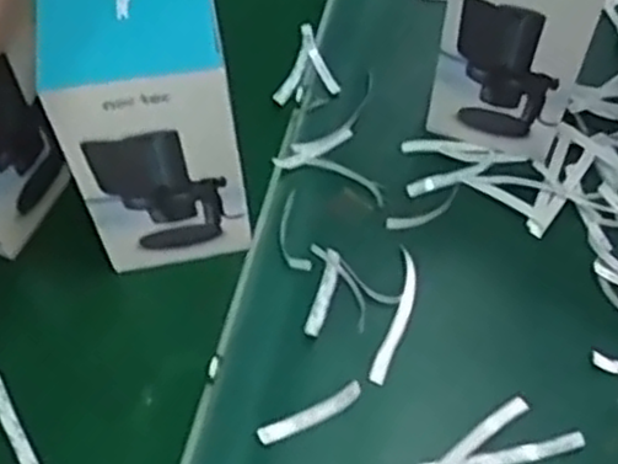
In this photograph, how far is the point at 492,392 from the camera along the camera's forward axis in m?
0.674

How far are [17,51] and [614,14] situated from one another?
586 millimetres

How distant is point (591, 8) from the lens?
61.7 centimetres

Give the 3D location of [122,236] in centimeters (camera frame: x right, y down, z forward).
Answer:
(-14.6, 0.3, 70.4)

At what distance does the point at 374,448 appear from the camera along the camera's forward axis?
0.651m

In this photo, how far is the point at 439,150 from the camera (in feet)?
2.572

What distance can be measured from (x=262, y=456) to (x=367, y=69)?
1.296 feet

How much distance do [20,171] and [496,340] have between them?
40.3cm

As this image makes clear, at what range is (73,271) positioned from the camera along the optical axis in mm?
791

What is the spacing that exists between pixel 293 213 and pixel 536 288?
0.218 metres

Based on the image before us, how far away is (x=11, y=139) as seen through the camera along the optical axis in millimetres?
680

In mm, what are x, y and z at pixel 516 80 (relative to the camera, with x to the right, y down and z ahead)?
(175, -127, 709)

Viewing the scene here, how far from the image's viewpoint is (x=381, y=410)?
0.667m

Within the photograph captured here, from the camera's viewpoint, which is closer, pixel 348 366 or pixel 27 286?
pixel 348 366

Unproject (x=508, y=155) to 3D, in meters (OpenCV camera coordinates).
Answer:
(0.186, -0.071, 0.790)

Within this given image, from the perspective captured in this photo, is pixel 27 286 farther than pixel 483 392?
Yes

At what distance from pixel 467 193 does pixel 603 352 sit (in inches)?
7.19

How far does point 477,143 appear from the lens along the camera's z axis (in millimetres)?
791

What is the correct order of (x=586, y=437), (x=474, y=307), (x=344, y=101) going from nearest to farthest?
1. (x=586, y=437)
2. (x=474, y=307)
3. (x=344, y=101)

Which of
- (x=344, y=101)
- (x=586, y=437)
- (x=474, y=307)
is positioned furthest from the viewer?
(x=344, y=101)

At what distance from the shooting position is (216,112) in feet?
1.916

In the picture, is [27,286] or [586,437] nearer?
[586,437]

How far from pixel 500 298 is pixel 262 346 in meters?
0.201
